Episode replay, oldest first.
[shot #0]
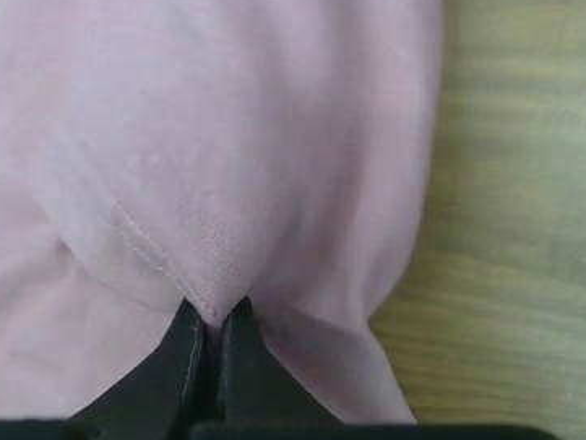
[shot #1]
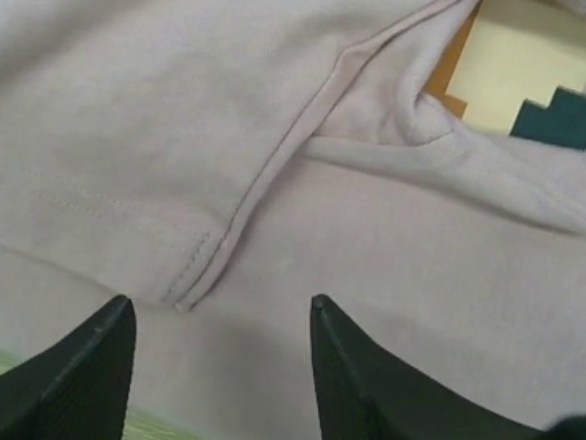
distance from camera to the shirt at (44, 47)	194 millimeters
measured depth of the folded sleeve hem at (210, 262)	190 millimeters
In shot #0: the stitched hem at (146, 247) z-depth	162 millimeters
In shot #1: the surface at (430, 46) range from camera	184 millimeters
